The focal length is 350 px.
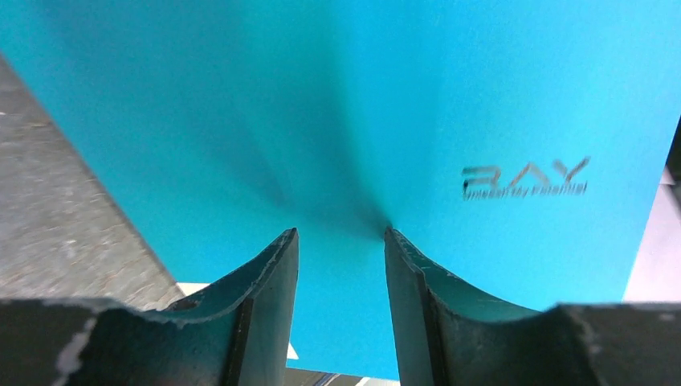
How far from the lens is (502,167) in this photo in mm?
146

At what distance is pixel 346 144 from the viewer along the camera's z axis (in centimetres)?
15.0

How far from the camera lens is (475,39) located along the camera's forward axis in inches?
4.84

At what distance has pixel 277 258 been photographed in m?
0.106

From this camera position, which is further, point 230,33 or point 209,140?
point 209,140

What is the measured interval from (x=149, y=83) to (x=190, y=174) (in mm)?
46

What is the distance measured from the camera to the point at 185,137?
0.162 m

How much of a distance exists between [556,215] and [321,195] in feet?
0.348

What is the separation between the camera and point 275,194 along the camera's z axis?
0.170 m

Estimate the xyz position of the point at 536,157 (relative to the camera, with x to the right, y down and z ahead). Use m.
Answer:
(0.078, -0.015, 0.141)

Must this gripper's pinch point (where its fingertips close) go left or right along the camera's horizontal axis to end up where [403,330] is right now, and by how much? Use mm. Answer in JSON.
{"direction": "right", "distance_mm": 19}

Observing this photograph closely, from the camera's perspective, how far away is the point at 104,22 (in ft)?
0.455

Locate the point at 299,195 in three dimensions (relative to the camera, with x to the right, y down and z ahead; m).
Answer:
(-0.022, 0.000, 0.168)

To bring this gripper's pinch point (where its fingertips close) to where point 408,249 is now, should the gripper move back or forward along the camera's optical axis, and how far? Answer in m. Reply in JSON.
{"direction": "back", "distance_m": 0.035}

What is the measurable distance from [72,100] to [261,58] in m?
0.098

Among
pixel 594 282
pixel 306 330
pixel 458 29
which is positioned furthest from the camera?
pixel 306 330

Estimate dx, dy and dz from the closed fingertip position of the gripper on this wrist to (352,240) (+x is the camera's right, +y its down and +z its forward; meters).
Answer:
(0.005, 0.005, 0.027)

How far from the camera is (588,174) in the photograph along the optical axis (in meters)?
0.142

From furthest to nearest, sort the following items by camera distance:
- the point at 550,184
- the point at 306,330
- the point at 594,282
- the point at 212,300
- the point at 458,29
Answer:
the point at 306,330 → the point at 594,282 → the point at 550,184 → the point at 458,29 → the point at 212,300

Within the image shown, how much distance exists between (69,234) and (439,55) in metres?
0.207

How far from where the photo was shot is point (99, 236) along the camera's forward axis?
197 millimetres

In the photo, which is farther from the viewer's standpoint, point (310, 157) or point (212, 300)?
point (310, 157)

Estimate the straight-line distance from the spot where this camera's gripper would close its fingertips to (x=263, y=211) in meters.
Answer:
0.050

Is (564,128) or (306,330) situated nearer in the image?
(564,128)

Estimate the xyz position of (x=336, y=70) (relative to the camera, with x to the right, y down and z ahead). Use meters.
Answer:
(-0.004, -0.048, 0.135)

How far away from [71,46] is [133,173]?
62mm

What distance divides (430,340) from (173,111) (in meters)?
0.144
